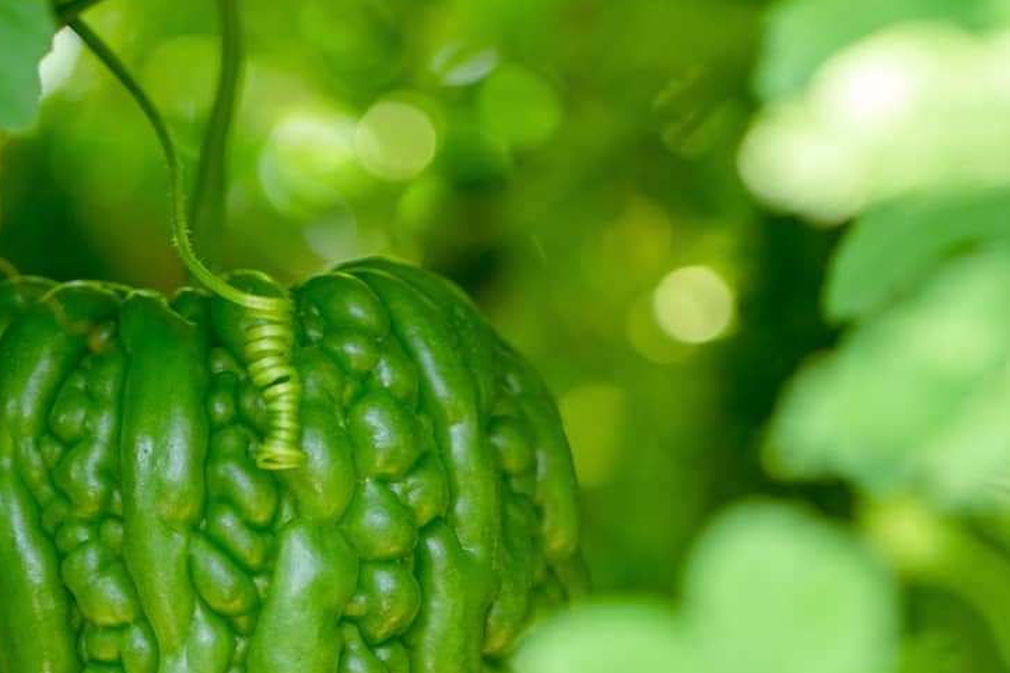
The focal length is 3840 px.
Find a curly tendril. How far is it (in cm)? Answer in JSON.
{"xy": [252, 302], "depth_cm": 56.7}
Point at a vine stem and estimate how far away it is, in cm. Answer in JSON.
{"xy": [227, 62], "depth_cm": 61.6}
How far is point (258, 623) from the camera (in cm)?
56.4
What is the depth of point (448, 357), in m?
0.59
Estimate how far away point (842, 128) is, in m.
0.42
